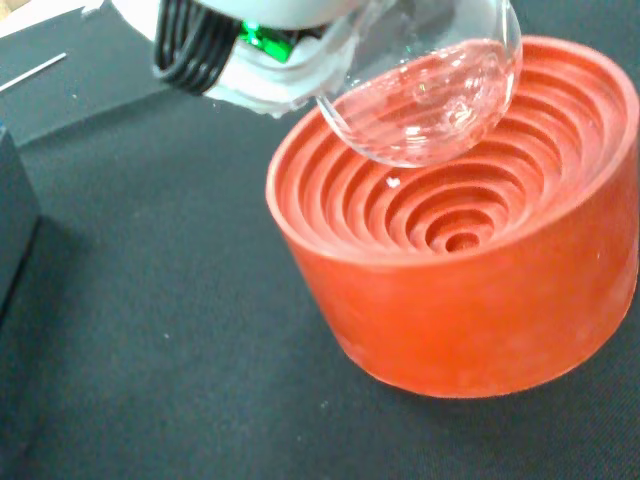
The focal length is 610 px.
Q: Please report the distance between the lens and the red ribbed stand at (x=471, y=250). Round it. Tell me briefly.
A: The red ribbed stand at (x=471, y=250) appears at a camera distance of 0.13 meters.
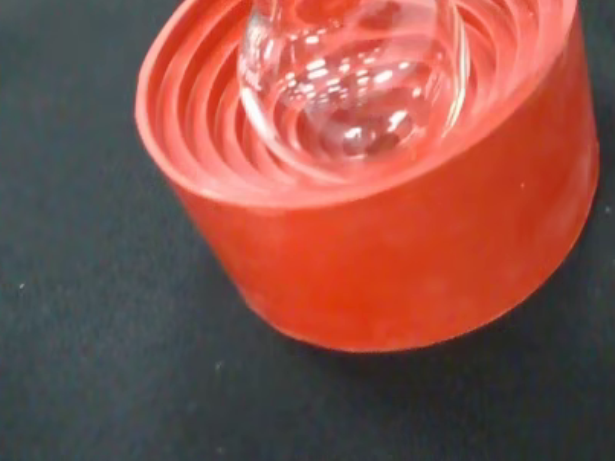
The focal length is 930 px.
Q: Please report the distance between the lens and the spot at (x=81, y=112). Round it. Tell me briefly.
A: The spot at (x=81, y=112) appears at a camera distance of 0.29 meters.
